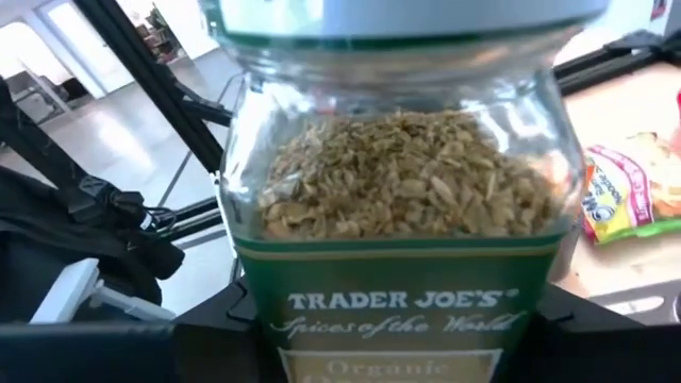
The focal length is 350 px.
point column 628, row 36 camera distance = 57 centimeters
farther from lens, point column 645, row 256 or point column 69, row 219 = Point column 69, row 219
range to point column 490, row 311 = 6 centimeters
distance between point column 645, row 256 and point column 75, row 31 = 565 centimeters
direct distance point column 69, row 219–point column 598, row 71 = 120 centimeters
